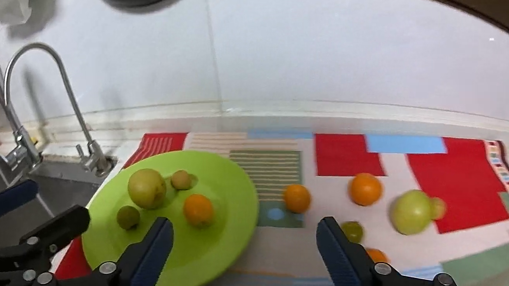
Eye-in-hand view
If the small green fruit at (352, 231) were nudged slightly to the left in the image, would the gap between it and the small tan fruit at (180, 179) in the photo shrink? Answer in JSON. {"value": "yes"}
Hauling the large yellow-green fruit at (146, 189) over to the small green fruit at (352, 231), which side of the large yellow-green fruit at (146, 189) is the trailing side, right or left? Answer in JSON. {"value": "left"}
In the horizontal range covered by the large green fruit at (413, 211) and the orange at (198, 210), is the orange at (198, 210) at the left or right end? Answer in JSON. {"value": "left"}
Does moving the large yellow-green fruit at (146, 189) to the image centre require decreasing its x-coordinate? Answer in JSON. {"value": "no"}
In Hebrew reading order, which of the large green fruit at (413, 211) or the small tan fruit at (180, 179) would be read first? Answer in JSON. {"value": "the large green fruit"}
